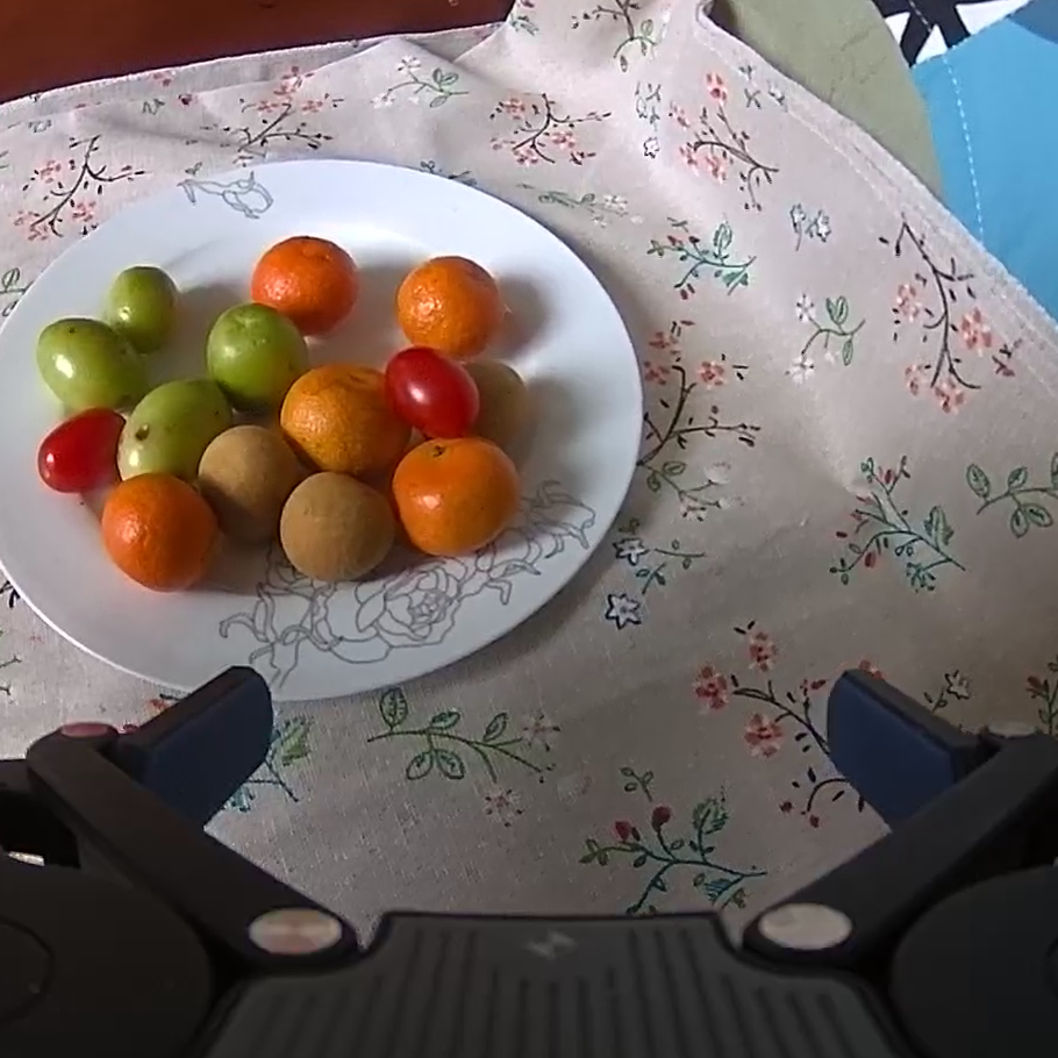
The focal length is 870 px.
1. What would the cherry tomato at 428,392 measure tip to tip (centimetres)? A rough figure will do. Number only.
3
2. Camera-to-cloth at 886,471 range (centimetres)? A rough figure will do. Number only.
25
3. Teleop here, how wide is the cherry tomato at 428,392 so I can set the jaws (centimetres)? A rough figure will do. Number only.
2
